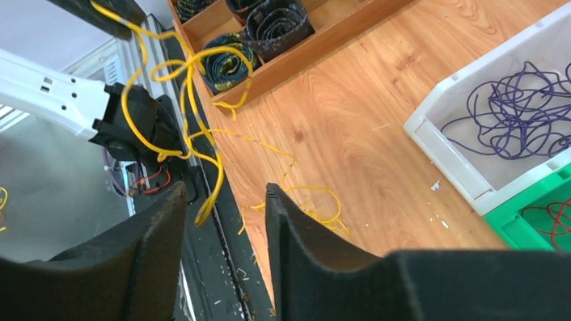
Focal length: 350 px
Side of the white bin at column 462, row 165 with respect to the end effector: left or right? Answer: right
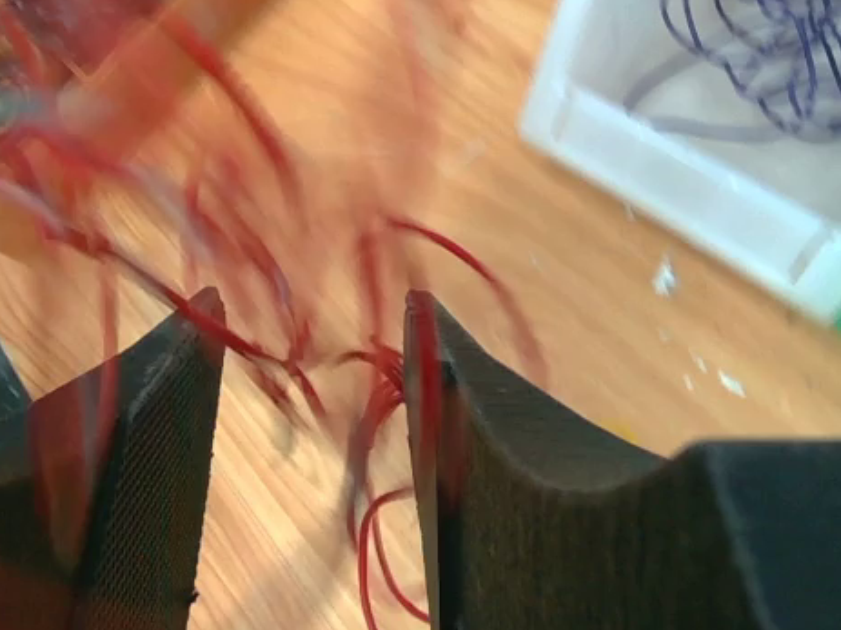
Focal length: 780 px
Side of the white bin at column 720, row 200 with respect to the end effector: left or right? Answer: right
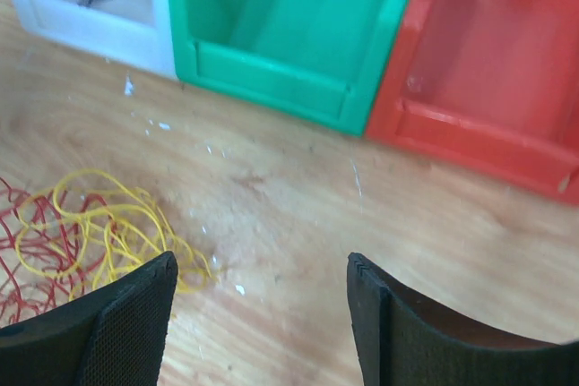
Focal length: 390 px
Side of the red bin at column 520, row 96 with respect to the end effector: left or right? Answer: right
